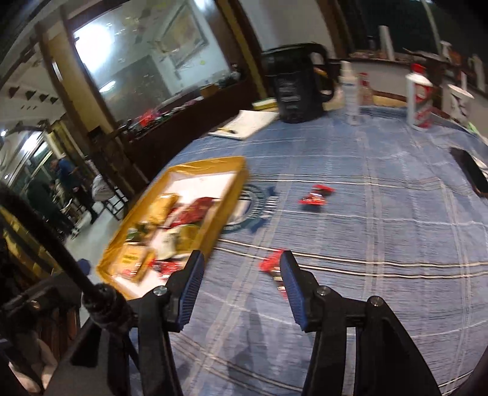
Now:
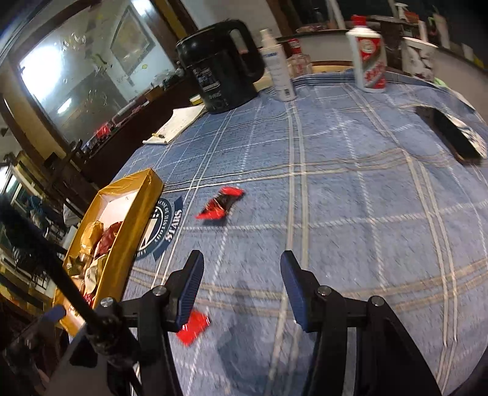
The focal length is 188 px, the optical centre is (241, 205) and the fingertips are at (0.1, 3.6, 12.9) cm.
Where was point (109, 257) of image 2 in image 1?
[206, 226]
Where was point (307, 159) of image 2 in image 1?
[377, 175]
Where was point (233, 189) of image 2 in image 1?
[325, 187]
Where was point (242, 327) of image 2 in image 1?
[341, 284]
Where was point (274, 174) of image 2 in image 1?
[354, 181]
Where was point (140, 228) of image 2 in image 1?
[230, 205]
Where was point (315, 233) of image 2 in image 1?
[385, 224]
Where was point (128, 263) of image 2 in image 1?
[217, 234]
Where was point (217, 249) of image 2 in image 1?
[316, 228]
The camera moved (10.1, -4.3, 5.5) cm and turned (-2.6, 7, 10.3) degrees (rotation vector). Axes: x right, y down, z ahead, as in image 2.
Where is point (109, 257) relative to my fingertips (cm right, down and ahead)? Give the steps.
In image 1: (206, 226)
Lens distortion: too large to triangulate
Depth ≈ 19.7 cm
Right of the camera ≈ -17.4 cm
Down from the camera ≈ 6.8 cm
From the fingertips = (right, down, depth) - fingertips = (-17.4, 6.8, 19.7) - (0.1, 3.6, 12.9) = (-17.5, 3.2, 6.8) cm
Between the fingers? no
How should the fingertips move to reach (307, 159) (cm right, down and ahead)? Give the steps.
In image 1: (377, 175)
Lens distortion: too large to triangulate
Depth ≈ 22.8 cm
Right of the camera ≈ 8.5 cm
Down from the camera ≈ -6.1 cm
From the fingertips = (right, down, depth) - fingertips = (8.5, -6.1, 22.8) - (0.1, 3.6, 12.9) = (8.4, -9.7, 9.9) cm
Between the fingers? no
